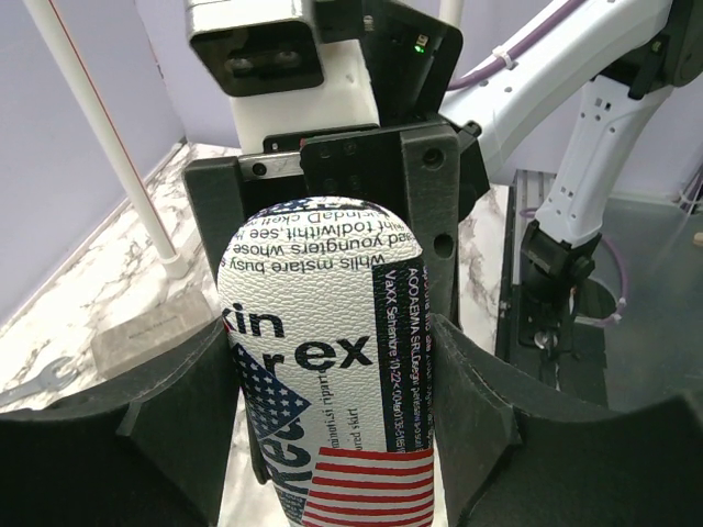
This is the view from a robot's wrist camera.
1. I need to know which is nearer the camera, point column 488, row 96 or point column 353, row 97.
Point column 353, row 97
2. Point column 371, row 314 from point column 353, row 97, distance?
3.6 in
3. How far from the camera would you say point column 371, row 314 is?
4.5 in
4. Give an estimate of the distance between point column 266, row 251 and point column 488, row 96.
9.7 in
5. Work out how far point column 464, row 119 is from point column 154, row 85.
32.4 in
